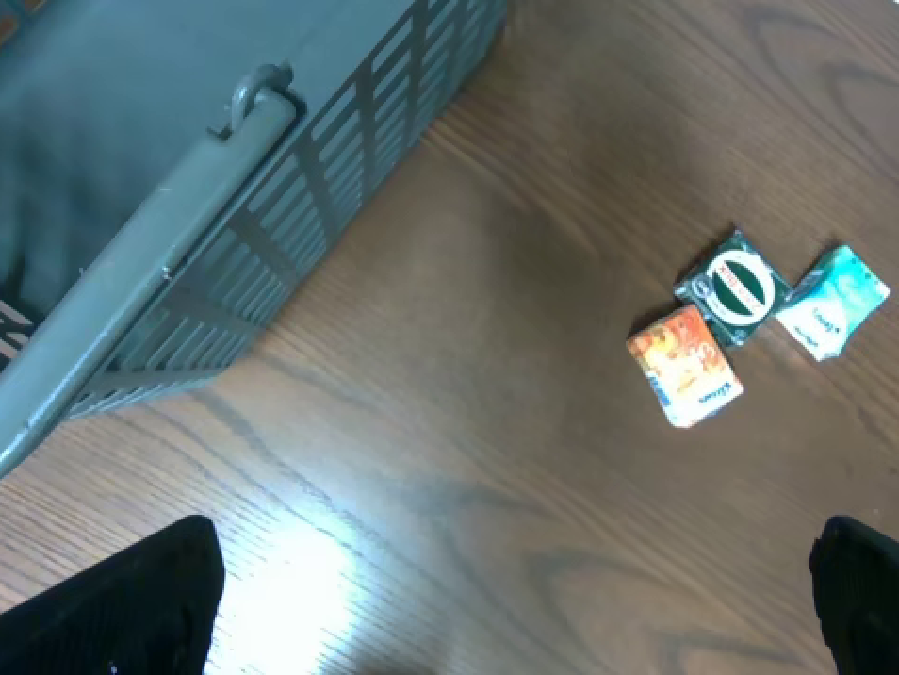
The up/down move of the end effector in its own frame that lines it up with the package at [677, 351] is 12.6 cm down.
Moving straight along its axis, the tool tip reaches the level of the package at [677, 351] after 31.0 cm.
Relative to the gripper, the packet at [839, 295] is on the right.
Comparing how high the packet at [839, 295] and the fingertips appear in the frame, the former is higher.
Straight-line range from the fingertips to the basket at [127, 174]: 43.7 cm.
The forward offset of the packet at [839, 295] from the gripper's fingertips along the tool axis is 34.9 cm.
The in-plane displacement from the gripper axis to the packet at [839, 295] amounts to 24.3 cm right and 9.9 cm down.
